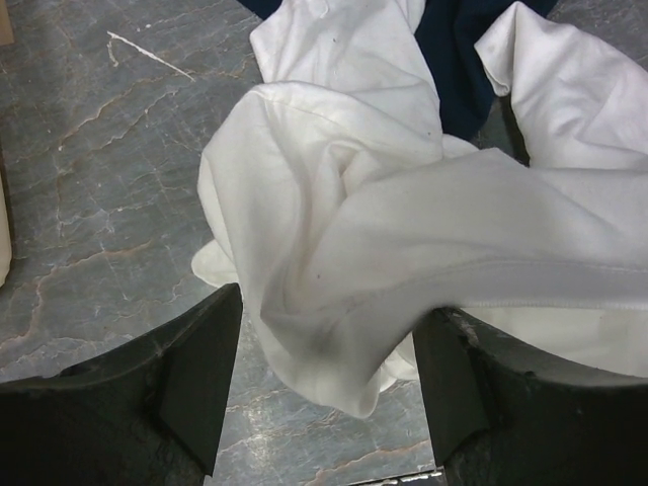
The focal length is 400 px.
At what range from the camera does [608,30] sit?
0.920 ft

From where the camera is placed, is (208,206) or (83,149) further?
(83,149)

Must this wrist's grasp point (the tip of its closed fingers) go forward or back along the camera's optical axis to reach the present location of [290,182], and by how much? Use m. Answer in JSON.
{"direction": "forward", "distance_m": 0.022}

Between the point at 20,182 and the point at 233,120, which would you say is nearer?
the point at 233,120

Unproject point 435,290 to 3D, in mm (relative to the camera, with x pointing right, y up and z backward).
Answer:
(34, -15, -127)

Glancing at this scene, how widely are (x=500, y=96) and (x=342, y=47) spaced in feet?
0.39

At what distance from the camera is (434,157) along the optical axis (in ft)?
0.67

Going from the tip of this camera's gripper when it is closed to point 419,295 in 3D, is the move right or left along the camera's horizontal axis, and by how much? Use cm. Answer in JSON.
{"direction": "right", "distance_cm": 3.2}

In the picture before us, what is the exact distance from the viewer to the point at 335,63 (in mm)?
244

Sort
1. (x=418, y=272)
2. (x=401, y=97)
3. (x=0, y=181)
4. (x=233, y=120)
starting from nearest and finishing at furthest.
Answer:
(x=418, y=272) → (x=233, y=120) → (x=401, y=97) → (x=0, y=181)

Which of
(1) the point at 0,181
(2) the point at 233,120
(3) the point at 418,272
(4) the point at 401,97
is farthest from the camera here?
(1) the point at 0,181

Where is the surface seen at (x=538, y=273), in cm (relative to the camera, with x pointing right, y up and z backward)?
(6.4, -1.0, -12.1)

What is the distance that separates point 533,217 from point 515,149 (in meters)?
0.16

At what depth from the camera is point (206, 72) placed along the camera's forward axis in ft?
0.89

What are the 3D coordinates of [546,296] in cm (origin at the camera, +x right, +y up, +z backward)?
(6.4, -1.6, -11.7)

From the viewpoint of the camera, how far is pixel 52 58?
270 mm

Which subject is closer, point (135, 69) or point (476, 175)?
point (476, 175)

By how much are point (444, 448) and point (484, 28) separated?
0.25m

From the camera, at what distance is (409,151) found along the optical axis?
0.657ft

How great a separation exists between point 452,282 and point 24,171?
29.0cm

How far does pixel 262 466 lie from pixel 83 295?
16.6 cm

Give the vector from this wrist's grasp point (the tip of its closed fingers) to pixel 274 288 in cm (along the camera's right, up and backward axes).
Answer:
(-2.0, 0.1, -1.0)

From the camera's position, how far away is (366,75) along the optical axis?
0.23 meters

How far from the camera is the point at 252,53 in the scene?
27.3 centimetres

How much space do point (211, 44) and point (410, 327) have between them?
24.4 centimetres

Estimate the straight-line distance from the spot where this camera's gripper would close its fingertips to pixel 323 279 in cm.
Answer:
0.7

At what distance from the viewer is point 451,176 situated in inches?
6.06
